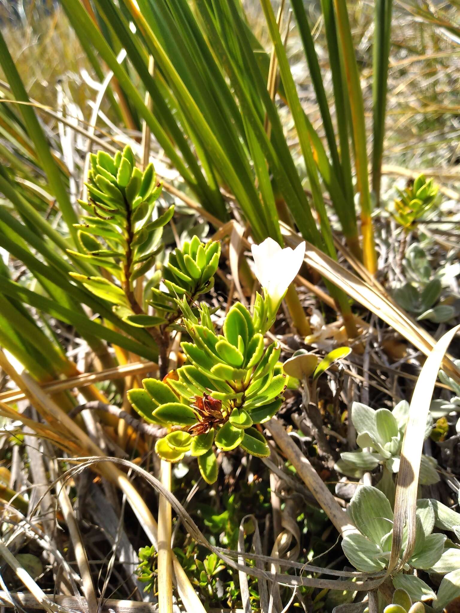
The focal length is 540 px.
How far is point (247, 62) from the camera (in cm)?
19.2
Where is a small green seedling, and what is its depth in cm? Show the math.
Pixel: (415, 202)
Opposite edges: (400, 225), (431, 179)
Apparent span = sqrt((431 - 400)**2 + (225 - 179)**2) = 55 px
True span ~ 2.7 cm
Distance = focal length * true span / apparent span = 540 * 2.7 / 55 = 26.5 cm
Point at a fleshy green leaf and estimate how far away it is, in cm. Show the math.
Pixel: (102, 288)
Opposite edges: (70, 272), (129, 303)
Apparent span = sqrt((129 - 70)**2 + (303 - 272)**2) = 67 px
True span ~ 2.4 cm
Distance = focal length * true span / apparent span = 540 * 2.4 / 67 = 19.3 cm
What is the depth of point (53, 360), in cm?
22.1
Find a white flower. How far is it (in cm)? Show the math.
Pixel: (276, 268)
Opposite edges: (273, 309), (277, 243)
Apparent span = sqrt((277 - 273)**2 + (309 - 243)**2) = 66 px
True span ~ 1.9 cm
Distance = focal length * true span / apparent span = 540 * 1.9 / 66 = 15.5 cm
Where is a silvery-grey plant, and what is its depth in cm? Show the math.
Pixel: (382, 442)
Opposite edges: (358, 435), (435, 460)
Apparent span = sqrt((435 - 358)**2 + (460 - 435)**2) = 81 px
True span ~ 2.9 cm
Distance = focal length * true span / apparent span = 540 * 2.9 / 81 = 19.3 cm
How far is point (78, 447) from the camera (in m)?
0.22
